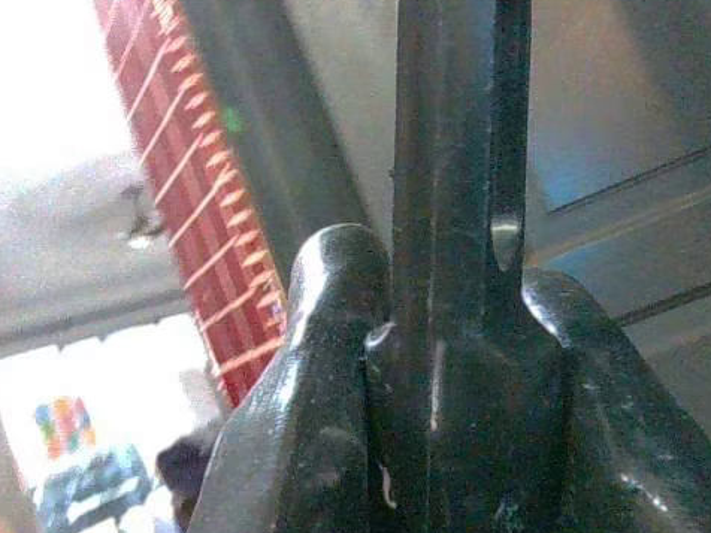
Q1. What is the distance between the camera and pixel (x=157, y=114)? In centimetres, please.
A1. 64.3 cm

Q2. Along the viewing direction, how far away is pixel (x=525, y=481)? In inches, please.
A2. 2.4 in

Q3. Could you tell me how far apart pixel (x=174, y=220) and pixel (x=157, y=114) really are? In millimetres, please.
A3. 110 mm

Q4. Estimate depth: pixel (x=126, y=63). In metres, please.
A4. 0.683 m

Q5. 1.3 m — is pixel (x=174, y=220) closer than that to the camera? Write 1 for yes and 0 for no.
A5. 1

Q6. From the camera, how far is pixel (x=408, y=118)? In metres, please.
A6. 0.060 m

